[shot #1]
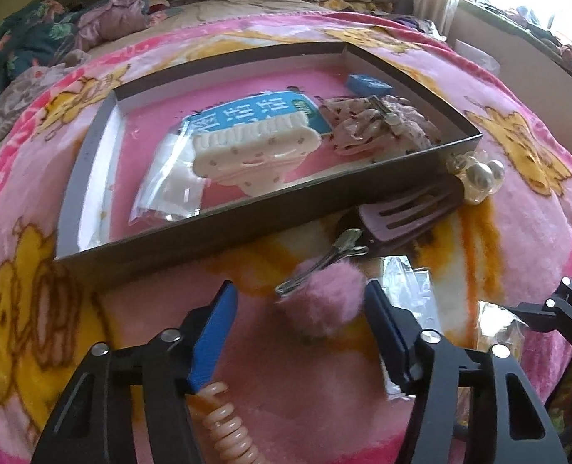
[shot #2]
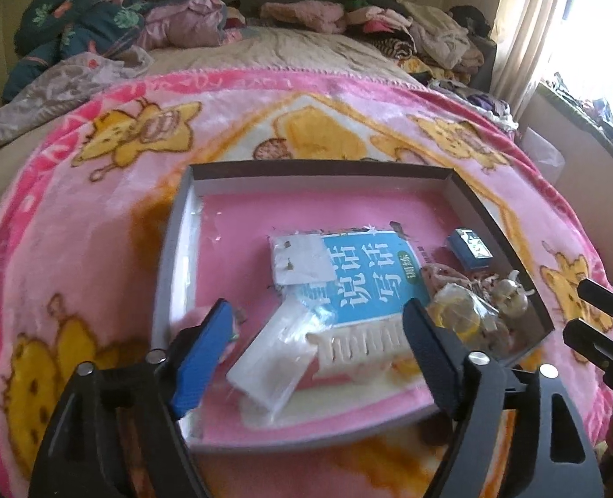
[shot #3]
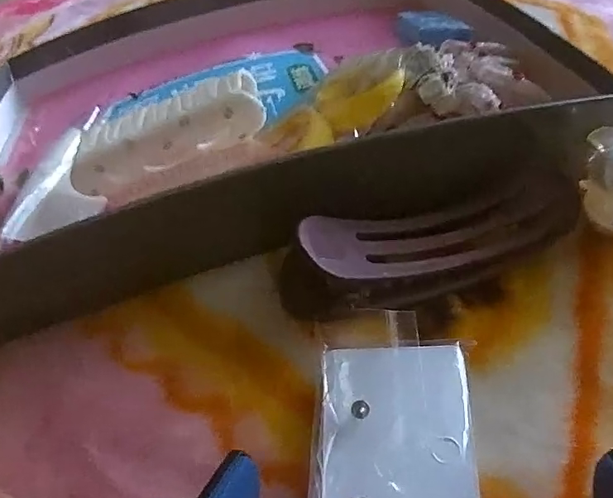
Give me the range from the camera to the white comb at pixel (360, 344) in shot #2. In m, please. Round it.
0.14 metres
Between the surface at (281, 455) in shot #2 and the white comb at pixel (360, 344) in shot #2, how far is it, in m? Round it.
0.09 metres
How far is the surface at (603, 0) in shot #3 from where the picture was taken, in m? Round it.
0.36 metres
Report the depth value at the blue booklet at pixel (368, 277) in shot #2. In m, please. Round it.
0.21 metres
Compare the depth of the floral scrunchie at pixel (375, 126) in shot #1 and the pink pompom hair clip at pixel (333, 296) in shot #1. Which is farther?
the floral scrunchie
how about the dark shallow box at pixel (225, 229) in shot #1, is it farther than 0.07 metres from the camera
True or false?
true
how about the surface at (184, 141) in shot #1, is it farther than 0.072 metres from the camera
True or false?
true
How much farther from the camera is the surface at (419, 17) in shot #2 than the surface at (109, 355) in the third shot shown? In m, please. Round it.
0.94 metres
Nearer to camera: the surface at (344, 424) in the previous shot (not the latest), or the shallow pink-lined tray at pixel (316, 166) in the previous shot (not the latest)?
the surface at (344, 424) in the previous shot (not the latest)
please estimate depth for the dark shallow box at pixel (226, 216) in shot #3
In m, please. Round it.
0.16 metres
